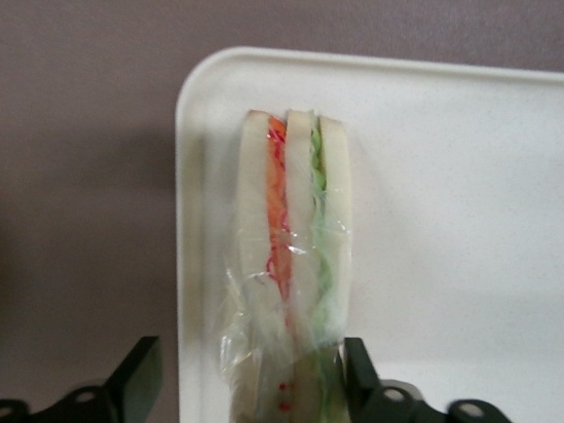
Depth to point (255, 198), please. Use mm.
158 mm
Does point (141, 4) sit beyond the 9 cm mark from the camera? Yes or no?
yes
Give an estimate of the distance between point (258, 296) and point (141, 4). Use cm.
15.2 cm
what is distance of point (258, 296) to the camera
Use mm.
144 mm
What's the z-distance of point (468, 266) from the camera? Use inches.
8.4 in
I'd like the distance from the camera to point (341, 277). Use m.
0.152 m
